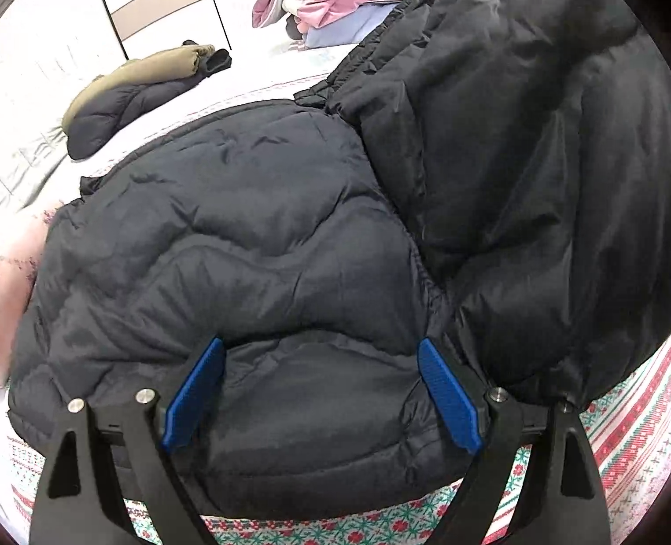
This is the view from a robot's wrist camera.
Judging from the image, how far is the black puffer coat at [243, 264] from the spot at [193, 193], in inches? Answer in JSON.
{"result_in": 2}
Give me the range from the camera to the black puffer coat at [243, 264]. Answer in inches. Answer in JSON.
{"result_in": 5}
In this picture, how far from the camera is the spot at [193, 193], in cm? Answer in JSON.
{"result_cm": 13}
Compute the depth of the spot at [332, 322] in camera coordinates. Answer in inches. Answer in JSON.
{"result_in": 5}
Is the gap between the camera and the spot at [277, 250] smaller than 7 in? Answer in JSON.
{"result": true}
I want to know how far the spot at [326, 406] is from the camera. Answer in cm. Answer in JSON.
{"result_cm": 10}
